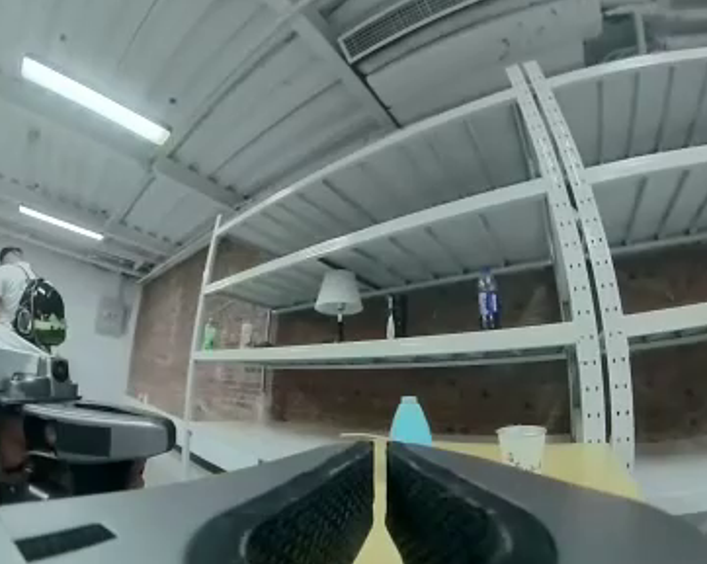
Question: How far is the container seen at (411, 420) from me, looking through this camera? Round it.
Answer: Around 44 cm.

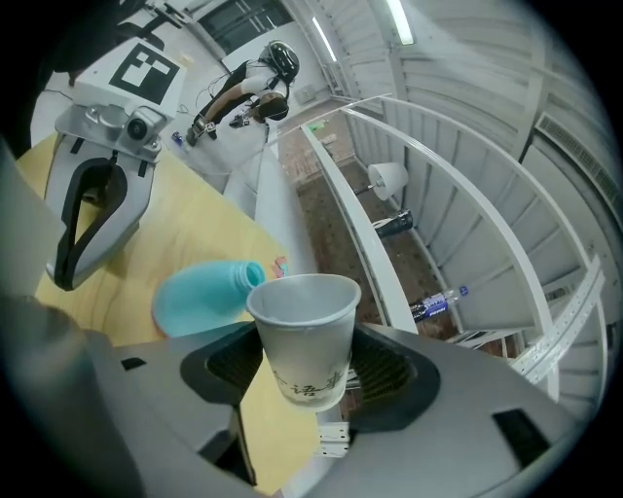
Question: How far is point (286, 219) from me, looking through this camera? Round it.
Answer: Around 101 cm.

